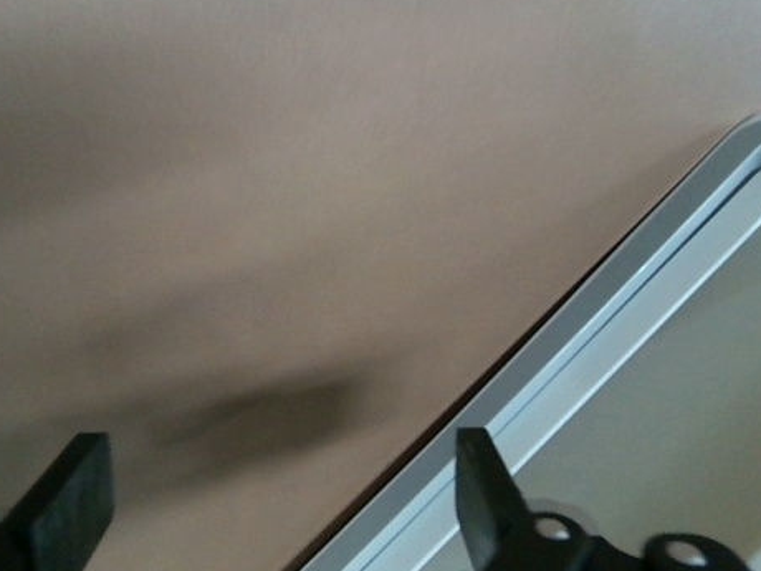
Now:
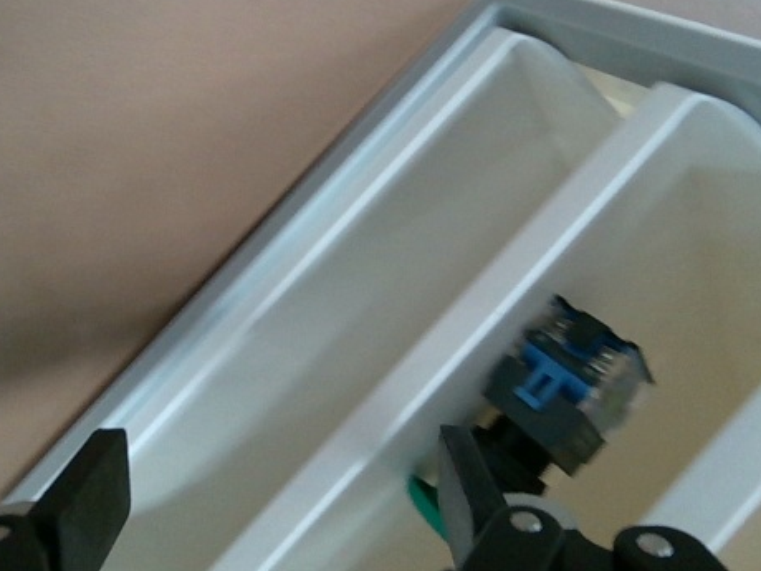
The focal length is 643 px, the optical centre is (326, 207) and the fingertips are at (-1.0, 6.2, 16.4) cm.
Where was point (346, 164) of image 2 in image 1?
[588, 324]
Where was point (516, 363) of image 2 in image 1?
out of view
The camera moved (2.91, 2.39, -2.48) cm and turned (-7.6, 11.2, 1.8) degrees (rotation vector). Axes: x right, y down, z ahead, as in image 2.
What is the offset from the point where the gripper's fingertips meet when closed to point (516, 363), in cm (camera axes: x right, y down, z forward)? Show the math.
Same point in image 1: out of view, so can't triangulate
Depth ≈ 18.3 cm
Right of the camera = (x - centre x) * depth / focal length = (516 - 326) * 18.3 / 643 = 5.4 cm
Down from the camera = (y - centre y) * depth / focal length = (363 - 207) * 18.3 / 643 = 4.4 cm
Offset = (right, down, depth) - fingertips = (5.4, 4.4, 18.3) - (-1.0, 6.2, 16.4) = (6.4, -1.8, 1.9) cm
Between the fingers? no
